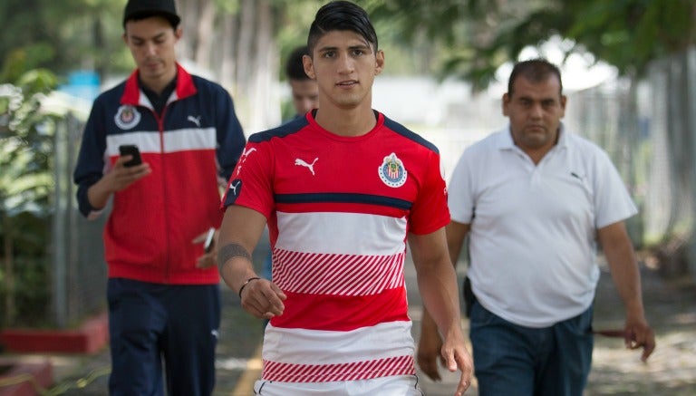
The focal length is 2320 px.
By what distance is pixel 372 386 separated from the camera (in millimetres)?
7458

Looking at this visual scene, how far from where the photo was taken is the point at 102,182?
420 inches

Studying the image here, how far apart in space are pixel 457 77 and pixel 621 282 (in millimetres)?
13274

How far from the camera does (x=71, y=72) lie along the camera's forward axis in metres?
62.7

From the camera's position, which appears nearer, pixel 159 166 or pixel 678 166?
pixel 159 166

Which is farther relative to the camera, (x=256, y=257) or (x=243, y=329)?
(x=256, y=257)

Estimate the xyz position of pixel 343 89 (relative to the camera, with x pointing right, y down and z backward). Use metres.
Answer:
(-0.01, -0.36, -7.58)

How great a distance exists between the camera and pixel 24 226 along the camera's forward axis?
64.8ft

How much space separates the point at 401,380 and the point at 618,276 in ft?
11.2

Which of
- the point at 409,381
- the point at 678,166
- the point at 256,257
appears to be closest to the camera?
the point at 409,381

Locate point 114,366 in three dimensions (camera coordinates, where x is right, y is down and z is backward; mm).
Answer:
(-1085, 784, -10781)

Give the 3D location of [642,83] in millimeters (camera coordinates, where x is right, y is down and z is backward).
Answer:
(4314, -1675, -34023)

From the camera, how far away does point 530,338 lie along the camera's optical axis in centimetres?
1051

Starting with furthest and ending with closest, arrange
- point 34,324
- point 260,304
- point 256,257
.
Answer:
point 256,257, point 34,324, point 260,304

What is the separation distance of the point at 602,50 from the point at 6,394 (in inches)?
216

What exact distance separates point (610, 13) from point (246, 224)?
7.28 metres

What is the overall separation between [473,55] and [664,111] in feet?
29.5

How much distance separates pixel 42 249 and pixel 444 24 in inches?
203

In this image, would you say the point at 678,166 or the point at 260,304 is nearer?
the point at 260,304

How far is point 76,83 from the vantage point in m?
55.1

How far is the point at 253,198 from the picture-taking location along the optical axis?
736 cm

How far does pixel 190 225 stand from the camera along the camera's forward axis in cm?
1100

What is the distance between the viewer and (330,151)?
7.55m
